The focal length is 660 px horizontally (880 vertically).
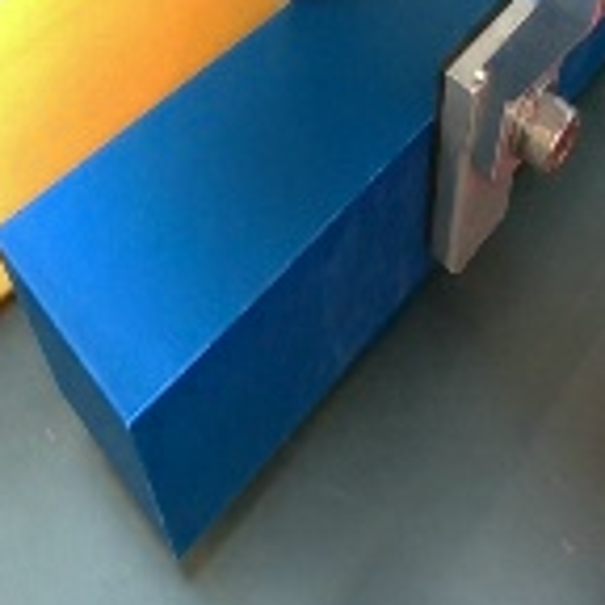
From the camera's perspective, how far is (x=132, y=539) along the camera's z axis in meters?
0.129

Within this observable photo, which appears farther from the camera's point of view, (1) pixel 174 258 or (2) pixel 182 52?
(2) pixel 182 52

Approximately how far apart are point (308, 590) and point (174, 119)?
68 millimetres

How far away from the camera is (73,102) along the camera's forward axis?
14.3cm

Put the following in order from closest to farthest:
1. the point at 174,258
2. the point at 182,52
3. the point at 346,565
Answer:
the point at 174,258
the point at 346,565
the point at 182,52

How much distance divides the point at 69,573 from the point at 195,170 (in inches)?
2.47

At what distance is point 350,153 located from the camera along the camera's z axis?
109 millimetres

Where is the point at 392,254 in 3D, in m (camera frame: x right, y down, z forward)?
(0.017, -0.007, 0.124)

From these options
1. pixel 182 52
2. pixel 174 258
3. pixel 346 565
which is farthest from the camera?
pixel 182 52

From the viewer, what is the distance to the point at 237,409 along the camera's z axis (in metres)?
0.107

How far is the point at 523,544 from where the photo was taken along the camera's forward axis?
0.123 metres

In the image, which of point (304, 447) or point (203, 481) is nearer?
point (203, 481)

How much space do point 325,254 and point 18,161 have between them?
7.4 centimetres

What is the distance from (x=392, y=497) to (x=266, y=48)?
70mm

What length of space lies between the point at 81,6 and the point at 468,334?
9.6 centimetres

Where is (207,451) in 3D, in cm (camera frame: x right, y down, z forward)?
(-1.5, 1.8, 10.6)

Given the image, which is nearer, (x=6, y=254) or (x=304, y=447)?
(x=6, y=254)

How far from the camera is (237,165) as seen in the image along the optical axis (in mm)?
109

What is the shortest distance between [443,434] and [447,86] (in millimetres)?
55

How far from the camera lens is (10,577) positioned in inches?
4.99

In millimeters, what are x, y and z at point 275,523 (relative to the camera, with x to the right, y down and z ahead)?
(-5, 32, 128)

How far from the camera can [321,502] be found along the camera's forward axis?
0.129 meters

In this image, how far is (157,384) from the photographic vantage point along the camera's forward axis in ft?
0.294
